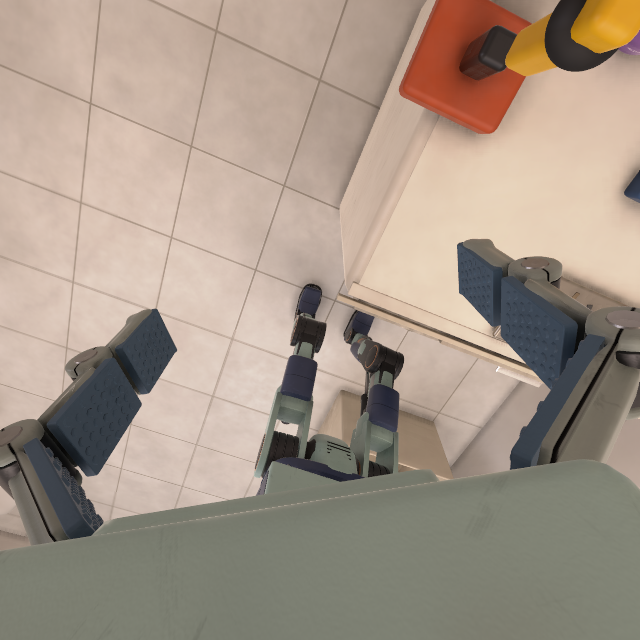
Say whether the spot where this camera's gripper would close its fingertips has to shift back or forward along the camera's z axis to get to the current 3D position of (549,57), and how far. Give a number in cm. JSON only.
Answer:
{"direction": "forward", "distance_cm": 7.7}

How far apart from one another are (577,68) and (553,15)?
3.6 centimetres

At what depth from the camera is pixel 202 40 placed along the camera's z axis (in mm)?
1183

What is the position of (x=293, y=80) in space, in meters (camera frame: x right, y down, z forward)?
(-0.089, -0.804, 1.223)

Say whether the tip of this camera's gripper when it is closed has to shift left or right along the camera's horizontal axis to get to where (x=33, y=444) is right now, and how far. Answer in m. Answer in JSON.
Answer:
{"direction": "left", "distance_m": 0.072}

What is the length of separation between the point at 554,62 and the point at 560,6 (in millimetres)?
30

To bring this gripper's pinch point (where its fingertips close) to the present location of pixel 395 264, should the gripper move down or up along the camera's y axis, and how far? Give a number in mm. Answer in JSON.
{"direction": "up", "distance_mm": 85}

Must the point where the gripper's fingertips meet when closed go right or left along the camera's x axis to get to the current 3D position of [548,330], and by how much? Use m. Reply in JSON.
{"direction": "right", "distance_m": 0.069}

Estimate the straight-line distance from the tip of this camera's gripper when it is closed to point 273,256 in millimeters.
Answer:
1364

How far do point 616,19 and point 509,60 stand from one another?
0.115m

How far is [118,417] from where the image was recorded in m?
0.132

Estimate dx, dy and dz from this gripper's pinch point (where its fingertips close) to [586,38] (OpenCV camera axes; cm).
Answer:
(16.7, -16.1, 5.0)

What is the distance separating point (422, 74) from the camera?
17.94 inches

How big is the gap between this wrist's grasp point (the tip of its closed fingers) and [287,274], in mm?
1379

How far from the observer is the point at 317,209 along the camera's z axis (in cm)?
140.8

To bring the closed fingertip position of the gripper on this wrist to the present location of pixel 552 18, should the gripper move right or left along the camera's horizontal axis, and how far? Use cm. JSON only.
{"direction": "right", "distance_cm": 15.5}

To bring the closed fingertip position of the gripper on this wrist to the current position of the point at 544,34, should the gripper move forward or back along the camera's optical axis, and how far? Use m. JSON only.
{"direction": "forward", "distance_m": 0.088}

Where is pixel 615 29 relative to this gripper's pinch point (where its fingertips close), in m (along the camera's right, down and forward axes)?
(0.174, -0.156, 0.038)

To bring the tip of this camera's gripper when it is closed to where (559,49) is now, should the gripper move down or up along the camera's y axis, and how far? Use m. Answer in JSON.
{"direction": "up", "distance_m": 0.166}

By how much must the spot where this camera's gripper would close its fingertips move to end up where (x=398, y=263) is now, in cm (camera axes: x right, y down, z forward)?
(13.9, -8.6, 44.6)
